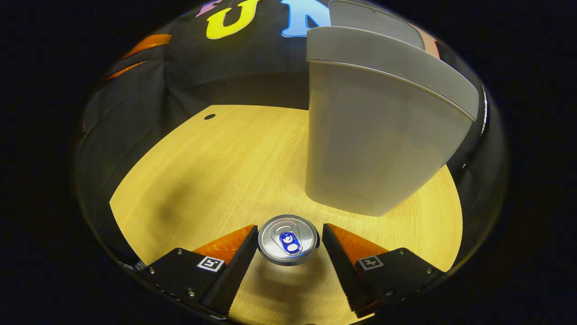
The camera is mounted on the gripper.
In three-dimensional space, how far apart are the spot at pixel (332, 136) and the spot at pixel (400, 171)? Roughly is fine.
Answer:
The spot at pixel (332, 136) and the spot at pixel (400, 171) sit about 4 inches from each other.
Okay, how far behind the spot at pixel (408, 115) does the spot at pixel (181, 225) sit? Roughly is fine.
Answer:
Seen from the camera, the spot at pixel (181, 225) lies further off than the spot at pixel (408, 115) by about 5 inches.
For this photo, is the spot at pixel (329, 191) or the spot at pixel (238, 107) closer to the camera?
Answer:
Between the spot at pixel (329, 191) and the spot at pixel (238, 107), the one that comes first in depth is the spot at pixel (329, 191).
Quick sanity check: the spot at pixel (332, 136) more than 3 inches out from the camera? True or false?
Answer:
true
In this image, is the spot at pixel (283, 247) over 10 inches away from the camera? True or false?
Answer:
false
